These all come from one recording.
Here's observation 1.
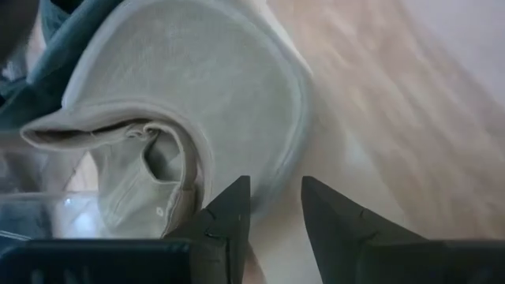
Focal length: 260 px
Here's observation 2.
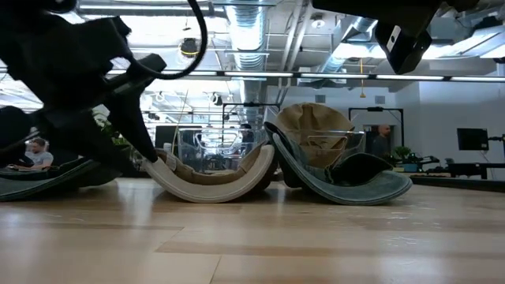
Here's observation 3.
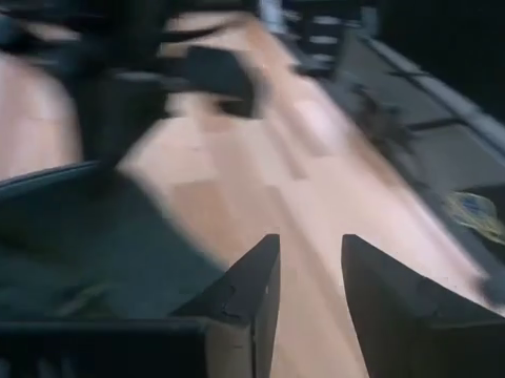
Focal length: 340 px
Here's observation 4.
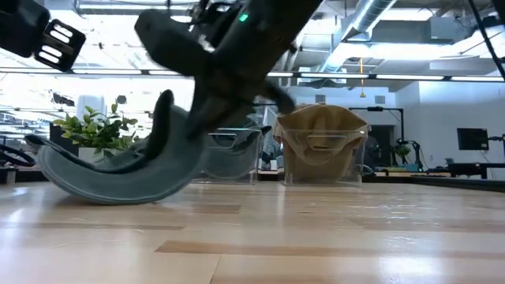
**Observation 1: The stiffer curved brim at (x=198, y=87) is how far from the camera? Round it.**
16 cm

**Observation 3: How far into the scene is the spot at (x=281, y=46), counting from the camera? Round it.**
58 cm

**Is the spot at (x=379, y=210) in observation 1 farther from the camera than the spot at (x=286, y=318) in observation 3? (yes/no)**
no

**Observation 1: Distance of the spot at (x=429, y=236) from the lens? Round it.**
11 cm

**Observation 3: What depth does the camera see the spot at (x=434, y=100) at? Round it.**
213 cm

